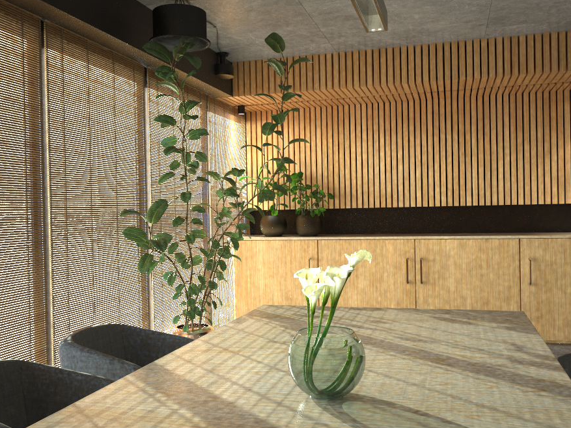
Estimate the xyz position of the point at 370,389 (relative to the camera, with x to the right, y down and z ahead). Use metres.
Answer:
(0.33, 0.68, 2.22)

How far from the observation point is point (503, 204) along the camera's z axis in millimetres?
7423

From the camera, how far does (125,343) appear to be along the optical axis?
12.1ft

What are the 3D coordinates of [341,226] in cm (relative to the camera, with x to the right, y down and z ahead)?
(80, 17, 822)

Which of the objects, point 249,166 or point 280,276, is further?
point 249,166

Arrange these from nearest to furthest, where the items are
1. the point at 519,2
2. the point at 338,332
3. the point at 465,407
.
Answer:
1. the point at 465,407
2. the point at 338,332
3. the point at 519,2

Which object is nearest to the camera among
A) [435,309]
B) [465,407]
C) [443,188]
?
[465,407]

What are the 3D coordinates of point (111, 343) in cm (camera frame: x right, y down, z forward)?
(-109, 81, 363)

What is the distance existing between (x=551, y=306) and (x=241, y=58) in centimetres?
474

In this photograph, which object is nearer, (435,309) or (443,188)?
(435,309)

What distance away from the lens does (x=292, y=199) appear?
323 inches

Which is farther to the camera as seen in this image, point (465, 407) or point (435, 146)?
point (435, 146)

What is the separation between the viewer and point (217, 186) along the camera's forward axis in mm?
7360

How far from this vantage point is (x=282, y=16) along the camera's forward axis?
556 centimetres

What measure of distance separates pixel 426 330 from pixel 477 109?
5.02m

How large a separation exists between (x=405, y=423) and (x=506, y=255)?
5.47 m

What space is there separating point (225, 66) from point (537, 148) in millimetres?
4060

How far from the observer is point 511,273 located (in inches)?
269

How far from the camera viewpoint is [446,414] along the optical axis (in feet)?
6.35

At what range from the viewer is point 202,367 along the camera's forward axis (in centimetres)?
261

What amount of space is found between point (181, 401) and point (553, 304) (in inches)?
228

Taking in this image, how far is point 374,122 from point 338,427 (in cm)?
641

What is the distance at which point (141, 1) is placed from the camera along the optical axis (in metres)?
5.11
